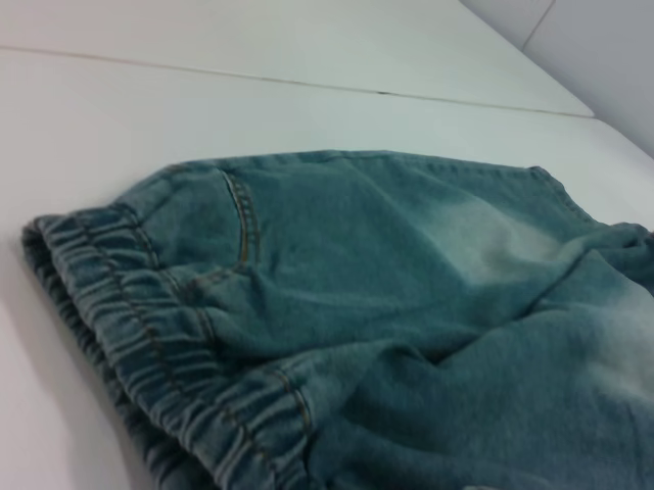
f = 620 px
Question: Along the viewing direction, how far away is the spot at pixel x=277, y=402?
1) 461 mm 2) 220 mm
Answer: 2

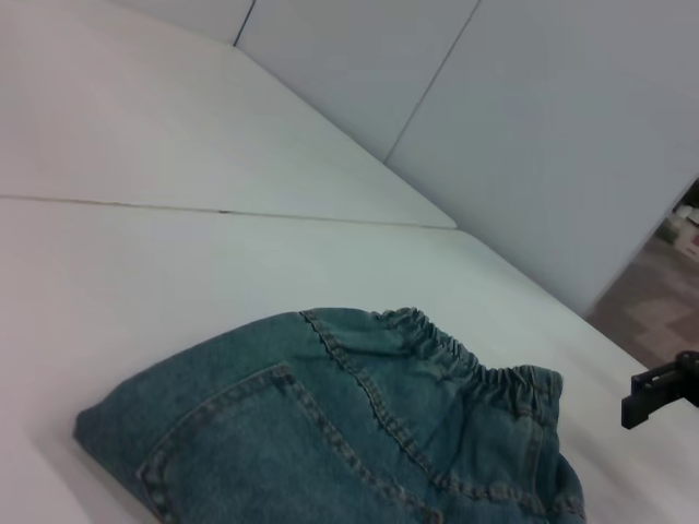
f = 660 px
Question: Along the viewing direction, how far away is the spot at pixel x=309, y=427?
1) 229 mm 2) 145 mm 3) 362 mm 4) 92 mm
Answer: 3

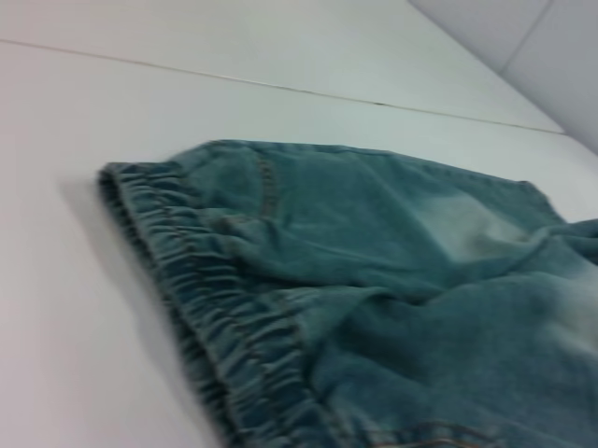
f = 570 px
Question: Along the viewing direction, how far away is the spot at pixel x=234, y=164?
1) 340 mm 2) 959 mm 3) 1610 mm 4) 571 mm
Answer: 1

